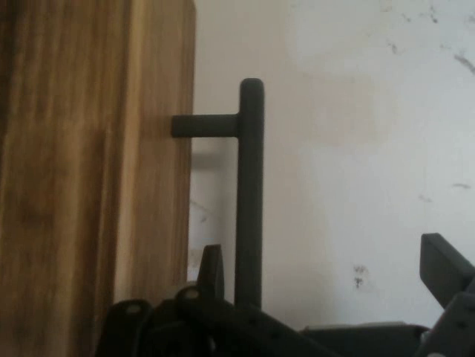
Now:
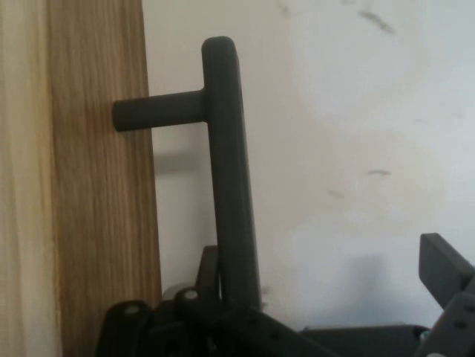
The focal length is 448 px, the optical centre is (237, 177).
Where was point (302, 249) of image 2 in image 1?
[396, 238]
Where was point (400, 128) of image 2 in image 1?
out of view
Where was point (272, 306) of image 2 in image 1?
[368, 279]
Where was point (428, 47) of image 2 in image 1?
out of view
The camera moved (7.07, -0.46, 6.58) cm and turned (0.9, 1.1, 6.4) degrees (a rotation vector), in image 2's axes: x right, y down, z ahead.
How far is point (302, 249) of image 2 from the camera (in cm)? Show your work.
In image 1: (396, 238)
Lens distortion: small
Corrected for the turn = (396, 238) rotated by (-0.9, -1.1, -6.4) degrees = (393, 227)
Disparity in x = 393 - 302 = 91 px
Pixels from centre = 393 - 237 = 156 px
Depth = (focal length * move right - pixels from centre * move ahead) / disparity = (448 * 7.07 - 156 * 6.58) / 91 = (3167.36 - 1026.48) / 91 = 2140.88 / 91 = 23.5 cm
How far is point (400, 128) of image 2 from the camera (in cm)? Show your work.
In image 1: out of view, so can't triangulate
Depth ~ 24.4 cm
